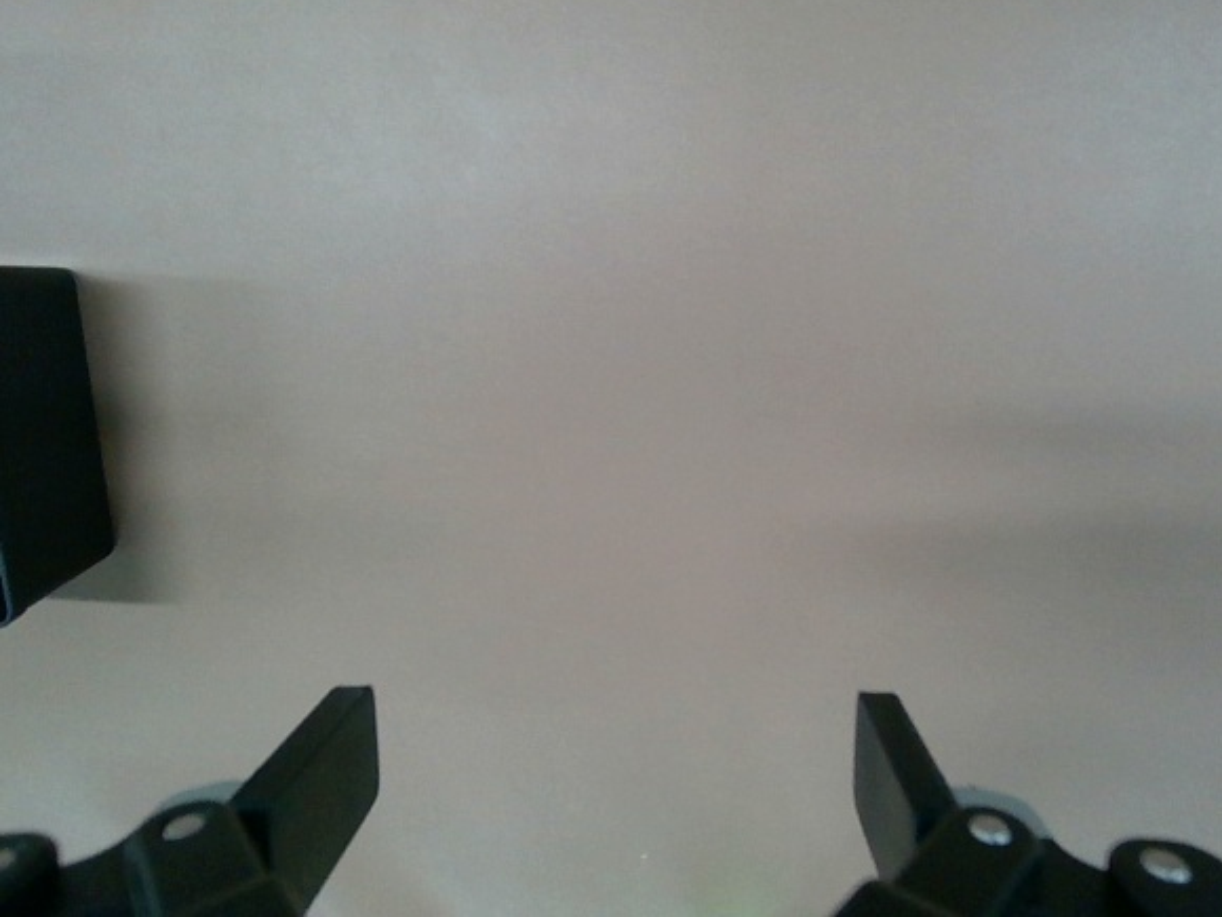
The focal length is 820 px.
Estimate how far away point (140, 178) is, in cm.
57.2
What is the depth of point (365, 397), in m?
0.591
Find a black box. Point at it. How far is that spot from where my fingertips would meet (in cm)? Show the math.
Where the fingertips would meet: pixel (625, 711), depth ≈ 16.4 cm
Black box: pixel (53, 485), depth ≈ 56.9 cm
Ahead = object depth − fingertip depth = 56.9 − 16.4 = 40.5 cm
Right of the fingertips ≈ -43.0 cm
Down from the fingertips ≈ -0.9 cm
Straight-line distance = √(ahead² + right² + down²) = √(40.5² + (-43.0)² + (-0.9)²) = 59.1 cm
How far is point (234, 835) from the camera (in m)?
0.111
